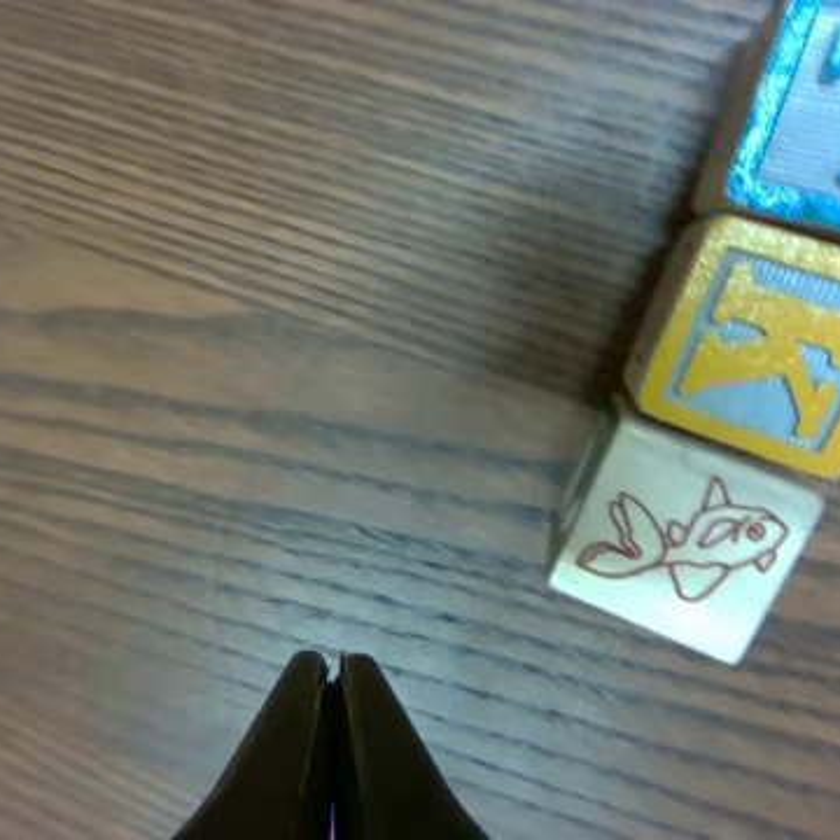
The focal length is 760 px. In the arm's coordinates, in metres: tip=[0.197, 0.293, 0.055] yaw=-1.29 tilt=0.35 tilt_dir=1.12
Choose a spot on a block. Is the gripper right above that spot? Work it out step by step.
Block: pixel (785, 325)
Spot straight below the gripper: (413, 525)
Gap right in the picture ~ 0.056 m
Gap up in the picture ~ 0.045 m
Picture right, in the arm's axes = (cos(yaw), sin(yaw)) = (cos(-1.29), sin(-1.29)) = (0.277, -0.961)
Picture up, in the arm's axes = (-sin(yaw), cos(yaw)) = (0.961, 0.277)
Move = gap right * picture right + gap up * picture up = 0.056 * (0.277, -0.961) + 0.045 * (0.961, 0.277) = (0.059, -0.041) m
Goal = tip + move = (0.197, 0.293) + (0.059, -0.041) = (0.256, 0.252) m
Distance to move = sqrt(0.059**2 + (-0.041)**2) = 0.072 m
Lined up (within 0.02 m)? 0.072 >= 0.02, so no
